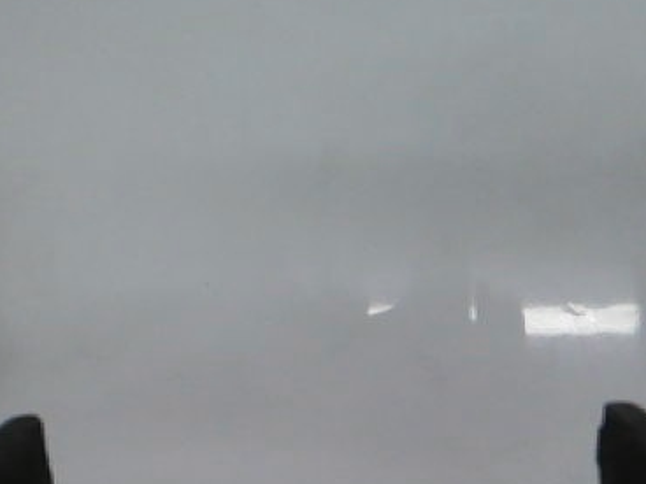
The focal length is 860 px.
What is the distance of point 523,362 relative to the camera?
30.2cm

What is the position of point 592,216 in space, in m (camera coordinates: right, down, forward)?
(0.094, -0.009, 0.299)

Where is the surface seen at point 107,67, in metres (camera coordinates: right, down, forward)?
(-0.080, -0.065, 0.322)

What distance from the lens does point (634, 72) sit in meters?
0.297

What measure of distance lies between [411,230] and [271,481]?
0.342 feet

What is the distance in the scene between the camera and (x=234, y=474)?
315 millimetres

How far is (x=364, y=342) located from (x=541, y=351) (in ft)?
0.204

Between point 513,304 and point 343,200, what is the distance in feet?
0.232

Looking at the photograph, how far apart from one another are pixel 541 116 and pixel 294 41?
0.304ft

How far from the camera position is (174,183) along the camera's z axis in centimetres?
31.9

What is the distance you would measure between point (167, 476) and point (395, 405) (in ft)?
0.290

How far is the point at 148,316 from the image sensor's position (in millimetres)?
320

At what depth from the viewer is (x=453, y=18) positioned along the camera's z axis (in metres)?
0.305

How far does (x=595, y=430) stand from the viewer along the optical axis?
10.8cm

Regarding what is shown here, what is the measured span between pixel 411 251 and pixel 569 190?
59 millimetres

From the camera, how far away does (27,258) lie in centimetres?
32.7

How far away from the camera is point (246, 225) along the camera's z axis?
31.5 cm

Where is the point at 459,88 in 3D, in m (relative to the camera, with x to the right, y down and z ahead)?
(0.048, -0.055, 0.305)
